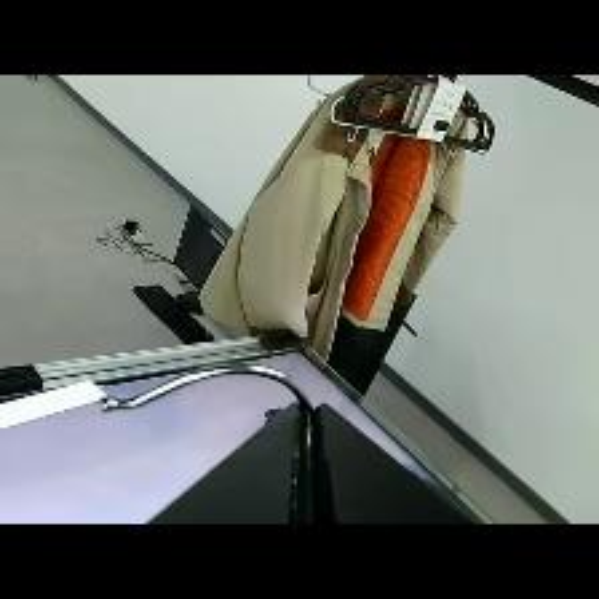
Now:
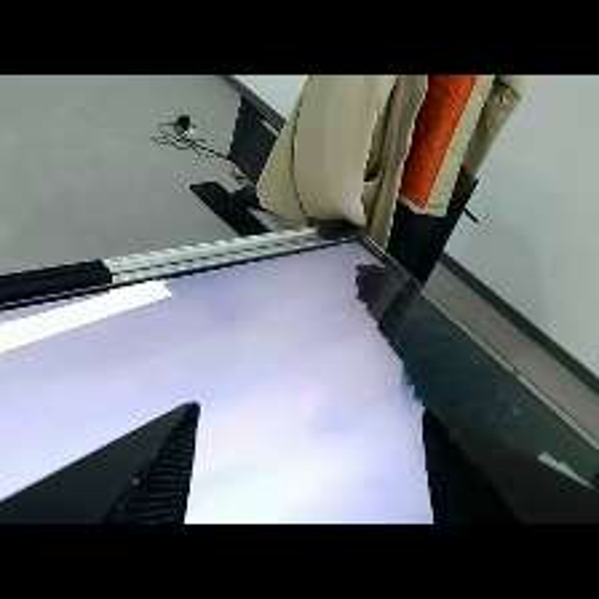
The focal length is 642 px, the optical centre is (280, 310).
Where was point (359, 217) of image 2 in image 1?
[302, 329]
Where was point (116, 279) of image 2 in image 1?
[46, 385]
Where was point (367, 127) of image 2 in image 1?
[311, 245]
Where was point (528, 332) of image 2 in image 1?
[465, 447]
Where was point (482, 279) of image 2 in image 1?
[420, 392]
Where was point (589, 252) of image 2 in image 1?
[521, 369]
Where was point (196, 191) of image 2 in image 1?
[139, 293]
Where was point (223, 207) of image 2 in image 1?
[165, 310]
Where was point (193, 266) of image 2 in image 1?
[133, 373]
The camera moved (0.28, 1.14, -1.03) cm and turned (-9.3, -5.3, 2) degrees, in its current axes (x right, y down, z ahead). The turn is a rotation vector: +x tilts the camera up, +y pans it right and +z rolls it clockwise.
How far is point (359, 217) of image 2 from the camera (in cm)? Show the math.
In image 1: (302, 329)
Lens distortion: small
Without the rotation = (302, 329) rotated by (9.3, 5.3, -2) degrees = (361, 222)
Parallax in y = 222 − 217 = 5 px, too small to triangulate
Depth by eye ≈ 133.7 cm
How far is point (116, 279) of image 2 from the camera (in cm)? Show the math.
In image 1: (46, 385)
Lens distortion: small
Without the rotation = (46, 385) rotated by (9.3, 5.3, -2) degrees = (113, 287)
Parallax in y = 287 − 279 = 8 px, too small to triangulate
Depth by eye ≈ 99.9 cm
